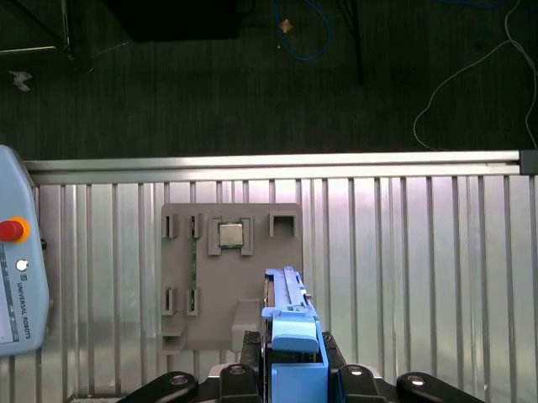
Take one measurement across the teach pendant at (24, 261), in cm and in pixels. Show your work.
Actual size ≈ 26.2 cm
Endpoints: (24, 166), (24, 353)
Size in the image = 353 − 166 = 187 px
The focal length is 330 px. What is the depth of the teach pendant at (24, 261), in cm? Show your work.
Distance from the camera = focal length × actual size / size in the image = 330 × 26.2 / 187 = 46.2 cm
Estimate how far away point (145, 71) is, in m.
1.324
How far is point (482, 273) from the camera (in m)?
0.501
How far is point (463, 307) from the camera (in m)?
0.498
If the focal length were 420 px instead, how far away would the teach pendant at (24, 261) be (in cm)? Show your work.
Distance from the camera = focal length × actual size / size in the image = 420 × 26.2 / 187 = 58.8 cm
